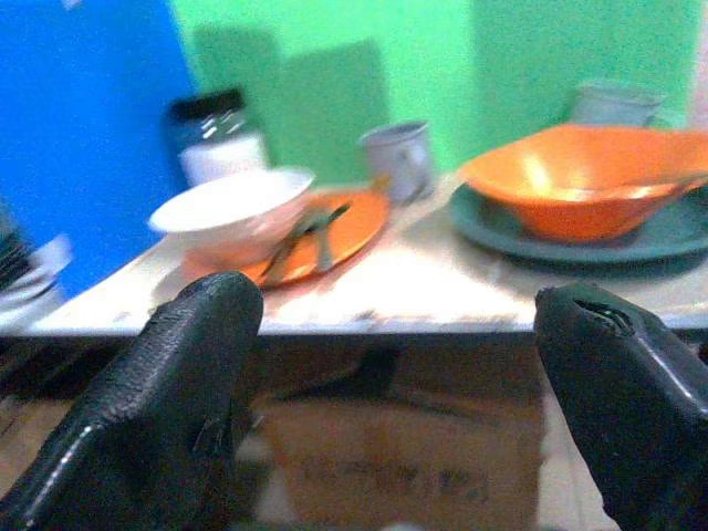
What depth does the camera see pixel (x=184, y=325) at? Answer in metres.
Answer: Roughly 0.071 m.
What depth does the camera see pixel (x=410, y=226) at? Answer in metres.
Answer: Roughly 0.457 m.
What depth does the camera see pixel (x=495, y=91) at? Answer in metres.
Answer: Roughly 0.525 m.
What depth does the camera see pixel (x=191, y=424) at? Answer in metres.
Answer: Roughly 0.067 m.
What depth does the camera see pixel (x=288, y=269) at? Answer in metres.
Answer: Roughly 0.406 m.
